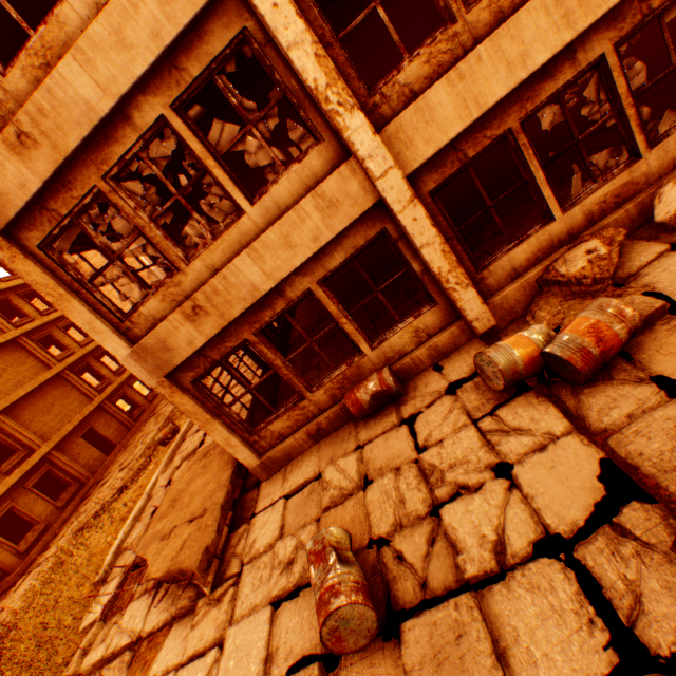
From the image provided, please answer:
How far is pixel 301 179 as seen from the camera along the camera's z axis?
4840 mm

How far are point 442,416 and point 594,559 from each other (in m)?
2.32

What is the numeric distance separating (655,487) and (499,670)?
1.94 meters

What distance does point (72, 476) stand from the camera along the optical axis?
62.5 feet

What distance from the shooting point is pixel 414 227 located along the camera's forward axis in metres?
4.98

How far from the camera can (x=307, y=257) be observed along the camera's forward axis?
5.14m

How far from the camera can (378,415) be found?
18.9ft

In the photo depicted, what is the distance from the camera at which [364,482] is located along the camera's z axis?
15.8 feet

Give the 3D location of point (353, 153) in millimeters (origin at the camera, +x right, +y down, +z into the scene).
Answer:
(207, -2492, 4570)

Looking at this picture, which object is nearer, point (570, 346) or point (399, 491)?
point (570, 346)

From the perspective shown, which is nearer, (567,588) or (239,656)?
(567,588)

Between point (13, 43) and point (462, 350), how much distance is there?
33.3ft

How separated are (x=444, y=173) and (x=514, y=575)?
4842 millimetres

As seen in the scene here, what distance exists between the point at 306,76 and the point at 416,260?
2848mm

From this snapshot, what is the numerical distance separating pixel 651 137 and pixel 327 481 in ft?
27.4

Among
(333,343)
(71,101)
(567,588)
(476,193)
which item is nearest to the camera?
(567,588)

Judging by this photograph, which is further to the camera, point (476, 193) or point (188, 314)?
point (476, 193)

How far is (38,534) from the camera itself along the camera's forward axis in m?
16.2

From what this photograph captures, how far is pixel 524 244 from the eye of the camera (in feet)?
17.5

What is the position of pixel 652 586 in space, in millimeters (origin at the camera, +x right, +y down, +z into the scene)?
(2146, 1699, 2309)

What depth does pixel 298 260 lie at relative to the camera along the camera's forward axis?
516 cm

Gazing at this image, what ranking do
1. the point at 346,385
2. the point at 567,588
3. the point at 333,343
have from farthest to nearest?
the point at 333,343
the point at 346,385
the point at 567,588

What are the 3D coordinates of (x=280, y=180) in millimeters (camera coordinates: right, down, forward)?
(-832, -2281, 4883)
